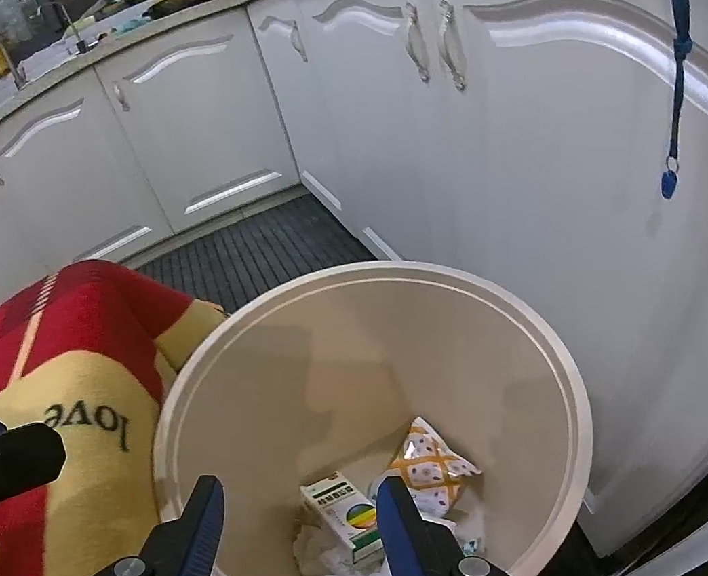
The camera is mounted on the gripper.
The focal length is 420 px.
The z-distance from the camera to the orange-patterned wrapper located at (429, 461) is 385 millimeters.
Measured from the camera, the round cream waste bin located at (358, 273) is 330 millimeters away.
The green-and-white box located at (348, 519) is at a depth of 366 millimeters.
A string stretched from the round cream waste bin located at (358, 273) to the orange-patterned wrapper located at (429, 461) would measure 201 millimeters.
